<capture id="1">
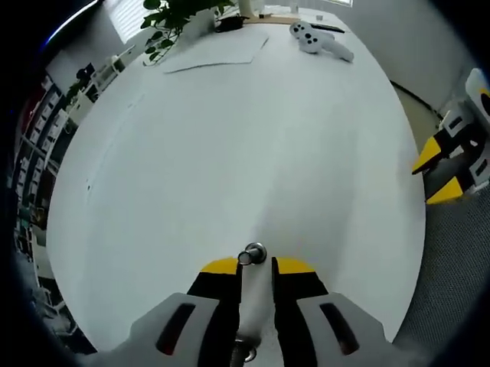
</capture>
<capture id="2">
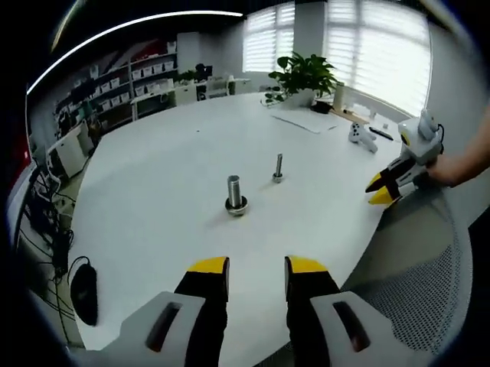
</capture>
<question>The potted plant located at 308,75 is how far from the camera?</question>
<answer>74.6 cm.</answer>
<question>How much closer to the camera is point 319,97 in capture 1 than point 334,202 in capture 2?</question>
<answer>8.5 cm.</answer>
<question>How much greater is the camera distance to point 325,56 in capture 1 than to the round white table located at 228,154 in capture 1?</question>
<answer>7.1 cm.</answer>
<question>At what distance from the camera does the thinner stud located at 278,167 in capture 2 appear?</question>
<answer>32.0 cm.</answer>
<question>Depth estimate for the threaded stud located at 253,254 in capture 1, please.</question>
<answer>13.2 cm.</answer>
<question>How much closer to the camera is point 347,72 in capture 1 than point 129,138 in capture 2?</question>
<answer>33.1 cm.</answer>
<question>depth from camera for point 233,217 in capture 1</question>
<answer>16.1 cm.</answer>
